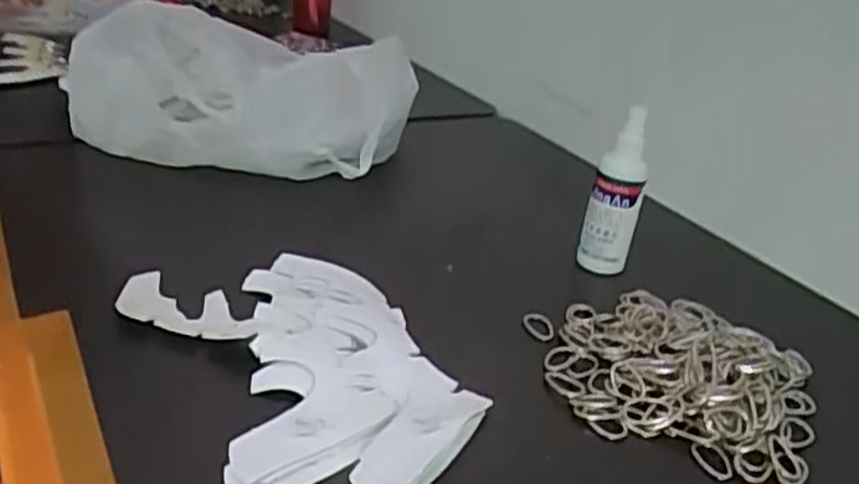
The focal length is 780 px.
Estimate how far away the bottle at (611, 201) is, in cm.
61.3
